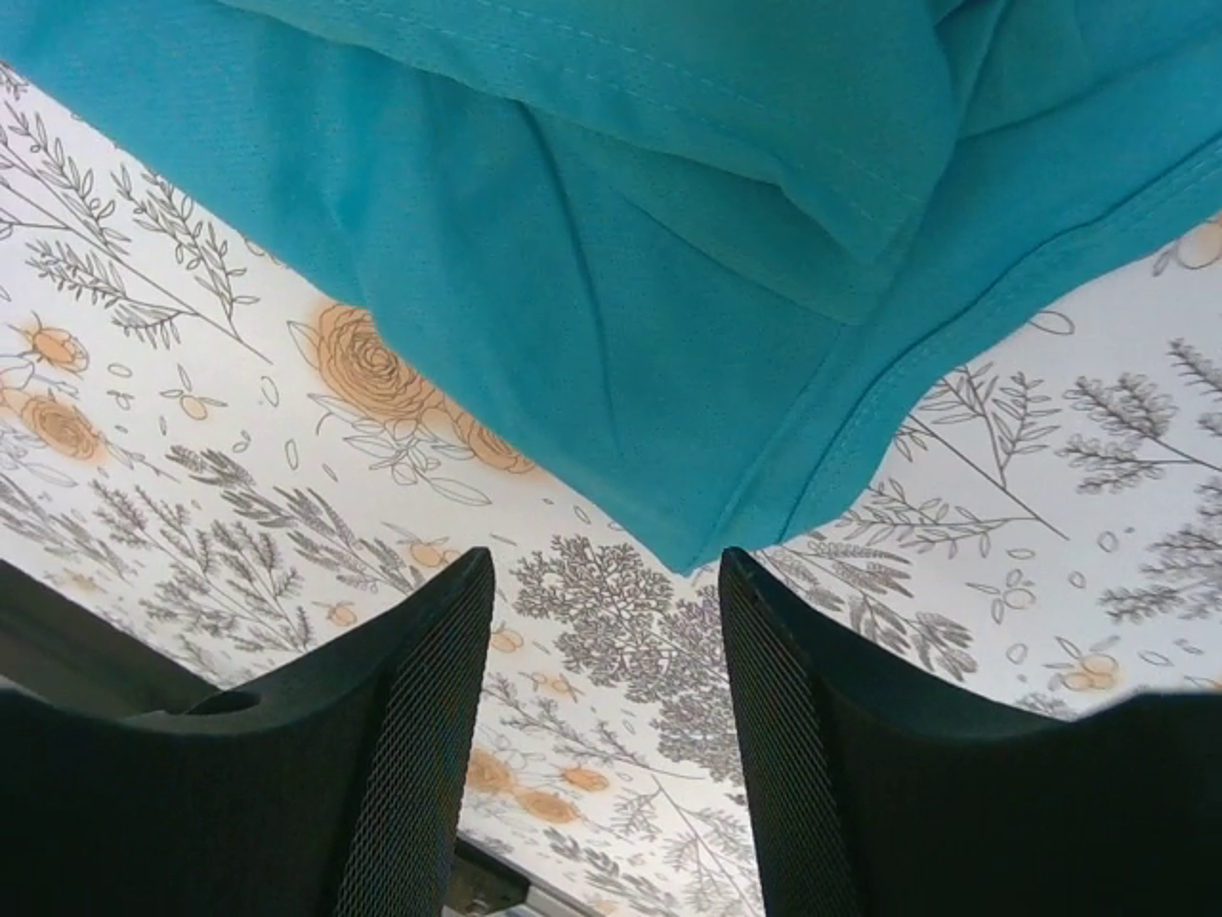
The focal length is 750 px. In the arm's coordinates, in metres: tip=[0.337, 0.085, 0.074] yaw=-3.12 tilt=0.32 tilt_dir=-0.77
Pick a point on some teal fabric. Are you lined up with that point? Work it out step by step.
Teal fabric: pixel (690, 239)
Where the gripper would land: (656, 416)
Gap right in the picture: about 0.007 m
Gap up in the picture: about 0.047 m
Picture right, in the arm's axes = (cos(yaw), sin(yaw)) = (cos(-3.12), sin(-3.12)) = (-1.000, -0.022)
Picture up, in the arm's axes = (-sin(yaw), cos(yaw)) = (0.022, -1.000)
Move = gap right * picture right + gap up * picture up = 0.007 * (-1.000, -0.022) + 0.047 * (0.022, -1.000) = (-0.006, -0.047) m
New position = tip + move = (0.337, 0.085) + (-0.006, -0.047) = (0.331, 0.038) m
Length of the move = sqrt((-0.006)^2 + (-0.047)^2) = 0.047 m
Lined up (within 0.02 m)? 0.047 >= 0.02, so no
